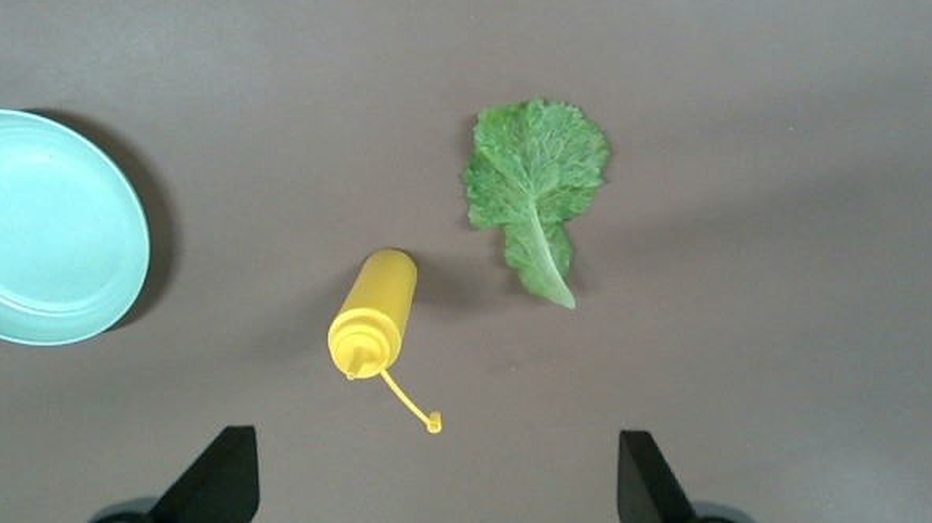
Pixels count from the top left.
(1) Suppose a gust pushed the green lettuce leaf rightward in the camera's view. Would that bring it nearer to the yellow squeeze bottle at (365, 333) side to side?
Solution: no
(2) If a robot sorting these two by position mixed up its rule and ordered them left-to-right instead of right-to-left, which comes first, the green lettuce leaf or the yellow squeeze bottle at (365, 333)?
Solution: the yellow squeeze bottle
